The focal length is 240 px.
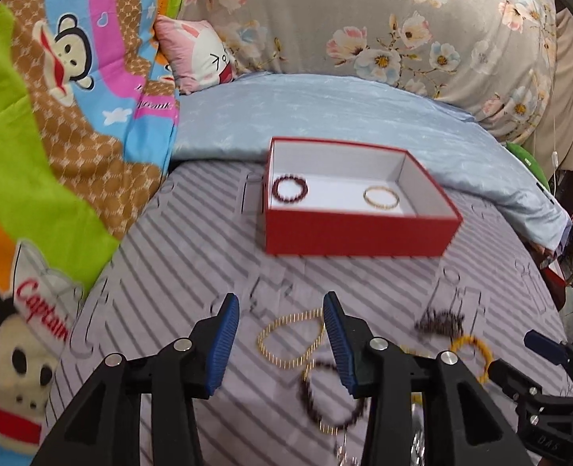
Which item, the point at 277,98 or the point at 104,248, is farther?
the point at 277,98

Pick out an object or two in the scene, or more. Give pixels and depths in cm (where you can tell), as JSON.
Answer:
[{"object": "red box", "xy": [358, 233], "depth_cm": 23.7}, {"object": "dark red bead bracelet", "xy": [290, 188]}, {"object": "thin gold bracelet", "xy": [381, 197]}, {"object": "gold chain bracelet", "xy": [291, 340]}, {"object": "light blue quilt", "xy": [338, 108], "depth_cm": 61.5}, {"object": "cartoon monkey blanket", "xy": [42, 135]}]

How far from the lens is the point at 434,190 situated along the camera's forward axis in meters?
0.289

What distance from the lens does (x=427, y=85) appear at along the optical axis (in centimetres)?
88.3

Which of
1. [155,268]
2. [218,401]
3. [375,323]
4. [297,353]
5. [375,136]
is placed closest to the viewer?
[218,401]

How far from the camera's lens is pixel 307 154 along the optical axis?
1.201 feet

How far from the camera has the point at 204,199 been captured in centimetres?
32.7

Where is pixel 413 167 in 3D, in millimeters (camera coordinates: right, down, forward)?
(203, -104, 342)

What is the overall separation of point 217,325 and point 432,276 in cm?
25.5

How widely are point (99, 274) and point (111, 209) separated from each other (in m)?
0.142

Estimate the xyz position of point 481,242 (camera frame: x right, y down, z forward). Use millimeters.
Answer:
(307, 15, 293)

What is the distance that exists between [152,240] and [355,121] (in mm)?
507

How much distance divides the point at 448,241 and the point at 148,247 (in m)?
0.362

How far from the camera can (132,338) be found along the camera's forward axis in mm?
174

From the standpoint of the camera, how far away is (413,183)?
345mm

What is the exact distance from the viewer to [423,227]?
23.3 cm

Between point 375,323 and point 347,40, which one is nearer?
point 375,323

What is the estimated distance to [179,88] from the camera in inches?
26.88
